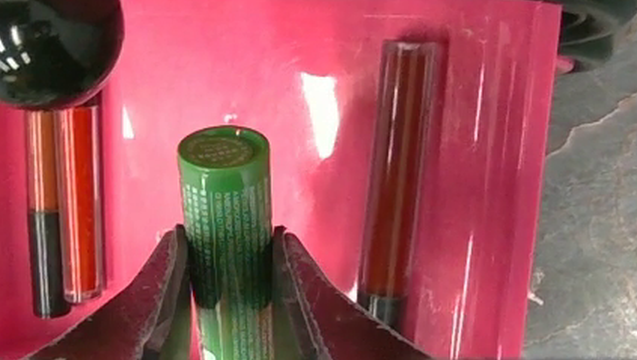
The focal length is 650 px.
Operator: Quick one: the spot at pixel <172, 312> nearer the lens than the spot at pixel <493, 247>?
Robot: Yep.
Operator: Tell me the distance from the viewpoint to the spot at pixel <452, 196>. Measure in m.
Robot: Looks like 0.171 m.
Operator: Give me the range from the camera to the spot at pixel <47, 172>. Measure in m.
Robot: 0.205 m or so.
